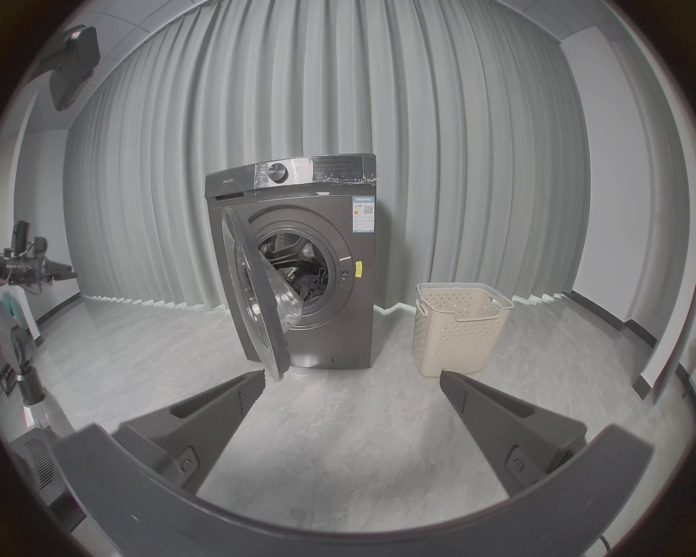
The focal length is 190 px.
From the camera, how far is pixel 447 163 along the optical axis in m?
0.951

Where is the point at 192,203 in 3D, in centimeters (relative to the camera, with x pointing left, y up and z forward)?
(107.8, 52.2, 101.7)

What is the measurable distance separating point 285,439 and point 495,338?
2.930 feet

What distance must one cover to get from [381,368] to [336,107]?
1430 mm

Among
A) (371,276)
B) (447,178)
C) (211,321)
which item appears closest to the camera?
(371,276)

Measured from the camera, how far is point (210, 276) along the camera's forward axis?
123.8cm

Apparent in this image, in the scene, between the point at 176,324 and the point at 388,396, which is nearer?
the point at 388,396

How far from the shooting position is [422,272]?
3.964ft

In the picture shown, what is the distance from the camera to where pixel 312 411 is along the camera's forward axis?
1.999 feet

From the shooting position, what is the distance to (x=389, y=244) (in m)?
1.117

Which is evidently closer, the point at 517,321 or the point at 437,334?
the point at 437,334

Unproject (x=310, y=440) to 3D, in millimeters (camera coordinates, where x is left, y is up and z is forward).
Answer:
(124, -541, 500)

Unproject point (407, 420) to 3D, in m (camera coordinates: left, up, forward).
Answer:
(-0.216, -0.511, 0.560)

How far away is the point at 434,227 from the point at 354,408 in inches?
42.32

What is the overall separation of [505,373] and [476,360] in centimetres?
20.9

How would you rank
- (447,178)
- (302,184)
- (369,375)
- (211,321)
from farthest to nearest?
(211,321) → (447,178) → (369,375) → (302,184)

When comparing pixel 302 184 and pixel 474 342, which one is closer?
pixel 302 184

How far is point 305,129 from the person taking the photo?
2.998 feet

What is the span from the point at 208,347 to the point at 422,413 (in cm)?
113.0

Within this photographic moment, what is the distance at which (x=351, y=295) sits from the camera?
66.1 centimetres

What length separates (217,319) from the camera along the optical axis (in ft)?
3.833

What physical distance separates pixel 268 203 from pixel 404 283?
1000mm

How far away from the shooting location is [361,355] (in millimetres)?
765
